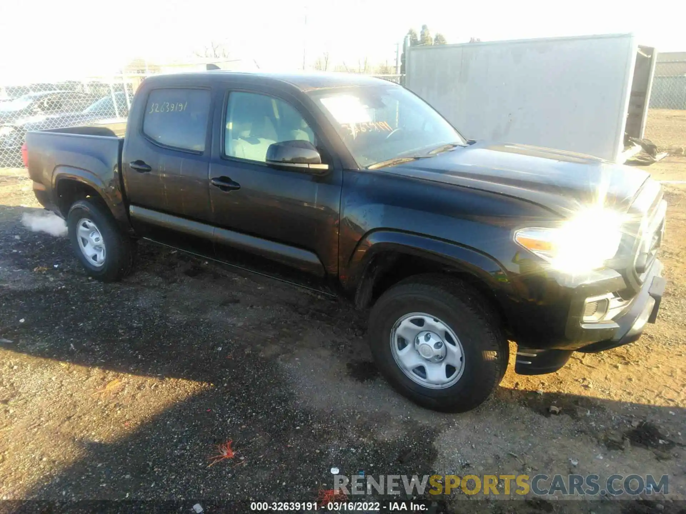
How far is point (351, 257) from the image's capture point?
9.59ft

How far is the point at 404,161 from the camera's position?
122 inches

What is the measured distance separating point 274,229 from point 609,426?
7.72ft

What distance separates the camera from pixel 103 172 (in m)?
4.19

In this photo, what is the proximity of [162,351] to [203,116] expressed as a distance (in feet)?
5.89

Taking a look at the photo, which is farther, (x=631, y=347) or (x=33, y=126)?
(x=33, y=126)

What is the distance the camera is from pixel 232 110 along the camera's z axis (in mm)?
3502

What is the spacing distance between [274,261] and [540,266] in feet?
5.82

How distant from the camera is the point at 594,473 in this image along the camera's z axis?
8.01ft

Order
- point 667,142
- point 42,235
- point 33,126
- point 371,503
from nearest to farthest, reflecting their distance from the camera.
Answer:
1. point 371,503
2. point 42,235
3. point 33,126
4. point 667,142

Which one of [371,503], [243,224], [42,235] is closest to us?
[371,503]

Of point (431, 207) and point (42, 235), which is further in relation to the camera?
point (42, 235)

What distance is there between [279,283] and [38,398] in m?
1.95

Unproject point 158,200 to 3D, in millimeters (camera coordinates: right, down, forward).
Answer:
(-1504, -458, 3900)

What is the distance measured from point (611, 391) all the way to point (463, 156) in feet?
5.84

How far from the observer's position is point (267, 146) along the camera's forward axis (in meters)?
3.35

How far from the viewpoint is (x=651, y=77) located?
8.04m

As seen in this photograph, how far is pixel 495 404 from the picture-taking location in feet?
9.72

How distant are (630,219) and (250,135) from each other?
2436 mm

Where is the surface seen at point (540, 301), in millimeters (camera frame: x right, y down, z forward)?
(983, 222, 2389)

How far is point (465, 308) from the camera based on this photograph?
2578 mm

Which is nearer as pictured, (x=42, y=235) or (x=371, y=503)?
(x=371, y=503)

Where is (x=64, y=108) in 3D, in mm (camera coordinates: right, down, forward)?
(-6759, -3612, 11641)
